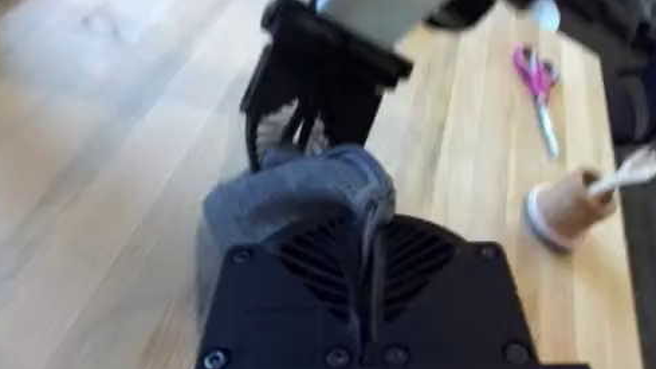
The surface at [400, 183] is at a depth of 49.8 cm.
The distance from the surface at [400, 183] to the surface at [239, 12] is 25.5 cm.
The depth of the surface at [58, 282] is 33.3 cm.
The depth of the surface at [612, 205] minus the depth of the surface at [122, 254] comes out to 14.2 cm.
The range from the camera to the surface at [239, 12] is 54.2 cm.
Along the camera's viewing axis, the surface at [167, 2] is 51.0 cm out.
